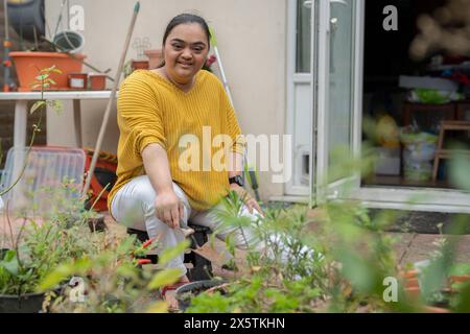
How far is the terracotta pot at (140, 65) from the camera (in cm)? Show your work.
Edges: (131, 65), (148, 65)
True size ≈ 12.0 cm
Size in the image = 148 − 131 = 17 px
Focal length ≈ 720 px
Depth = focal length × true size / size in the image = 720 × 12.0 / 17 = 508.2 cm
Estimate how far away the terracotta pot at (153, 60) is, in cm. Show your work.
Edges: (153, 49), (153, 68)
True size ≈ 12.7 cm
Size in the image = 68 − 49 = 19 px
Depth = focal length × true size / size in the image = 720 × 12.7 / 19 = 481.3 cm
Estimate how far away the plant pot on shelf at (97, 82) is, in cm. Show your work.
Edges: (87, 81), (106, 81)
True size ≈ 12.4 cm
Size in the image = 106 − 87 = 19 px
Depth = focal length × true size / size in the image = 720 × 12.4 / 19 = 469.9 cm
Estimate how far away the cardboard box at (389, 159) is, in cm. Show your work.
Edges: (386, 147), (386, 175)
True size ≈ 23.2 cm
Size in the image = 175 − 147 = 28 px
Depth = focal length × true size / size in the image = 720 × 23.2 / 28 = 596.6 cm
